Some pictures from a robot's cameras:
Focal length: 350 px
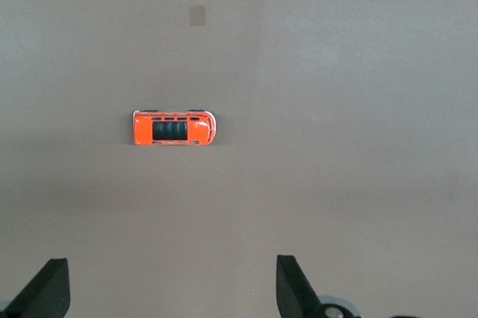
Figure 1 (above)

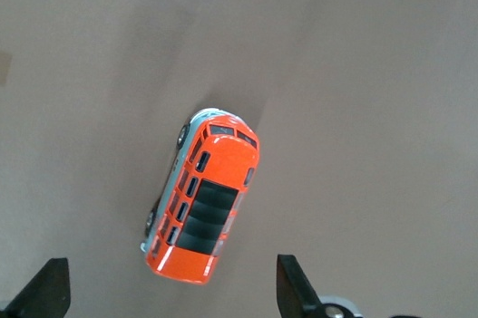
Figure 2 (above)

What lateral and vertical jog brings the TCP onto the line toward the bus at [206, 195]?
Right by 0.6 inches, up by 0.5 inches
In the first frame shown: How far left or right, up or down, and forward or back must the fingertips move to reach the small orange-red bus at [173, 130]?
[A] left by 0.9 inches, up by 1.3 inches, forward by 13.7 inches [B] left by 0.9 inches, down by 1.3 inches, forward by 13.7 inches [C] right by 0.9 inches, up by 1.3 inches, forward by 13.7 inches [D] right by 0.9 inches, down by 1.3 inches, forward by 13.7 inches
A
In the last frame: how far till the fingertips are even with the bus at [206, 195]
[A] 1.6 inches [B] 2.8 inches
B
